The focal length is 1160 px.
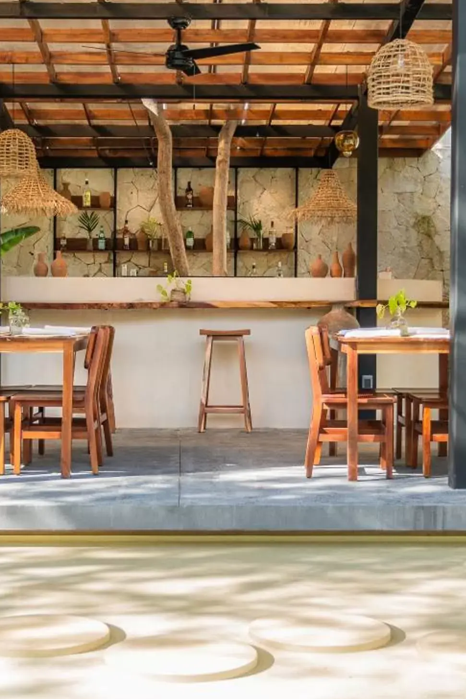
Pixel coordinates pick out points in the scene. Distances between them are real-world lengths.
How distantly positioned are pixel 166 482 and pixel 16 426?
3.35 feet

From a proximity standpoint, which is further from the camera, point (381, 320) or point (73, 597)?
point (381, 320)

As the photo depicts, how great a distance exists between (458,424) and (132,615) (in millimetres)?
2618

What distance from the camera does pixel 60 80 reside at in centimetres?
1110

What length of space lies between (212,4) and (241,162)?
6.03 meters

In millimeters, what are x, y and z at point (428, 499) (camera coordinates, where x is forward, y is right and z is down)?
(6165, 1028, 787)

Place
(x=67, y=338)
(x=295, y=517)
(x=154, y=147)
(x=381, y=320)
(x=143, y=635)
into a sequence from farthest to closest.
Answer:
1. (x=154, y=147)
2. (x=381, y=320)
3. (x=67, y=338)
4. (x=295, y=517)
5. (x=143, y=635)

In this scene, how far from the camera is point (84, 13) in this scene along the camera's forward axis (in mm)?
8832

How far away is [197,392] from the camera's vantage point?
34.5 ft

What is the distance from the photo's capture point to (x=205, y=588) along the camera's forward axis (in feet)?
16.2

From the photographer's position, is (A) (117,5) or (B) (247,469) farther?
(A) (117,5)

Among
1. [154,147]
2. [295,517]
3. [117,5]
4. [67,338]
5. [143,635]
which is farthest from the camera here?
[154,147]

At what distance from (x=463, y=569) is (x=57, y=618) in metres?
2.05

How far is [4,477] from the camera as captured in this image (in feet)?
22.8

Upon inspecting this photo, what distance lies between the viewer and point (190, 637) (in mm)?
4126

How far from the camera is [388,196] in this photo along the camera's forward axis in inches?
576

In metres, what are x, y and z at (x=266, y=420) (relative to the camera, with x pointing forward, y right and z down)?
(10.49, 0.30, 0.64)

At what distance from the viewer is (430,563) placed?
5558mm

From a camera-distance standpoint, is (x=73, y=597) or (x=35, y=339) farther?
(x=35, y=339)

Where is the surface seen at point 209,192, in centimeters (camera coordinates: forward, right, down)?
(1522, -30, -208)

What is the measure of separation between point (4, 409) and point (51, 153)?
8.37 metres

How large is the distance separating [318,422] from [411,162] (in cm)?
814

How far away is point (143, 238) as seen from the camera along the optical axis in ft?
49.3
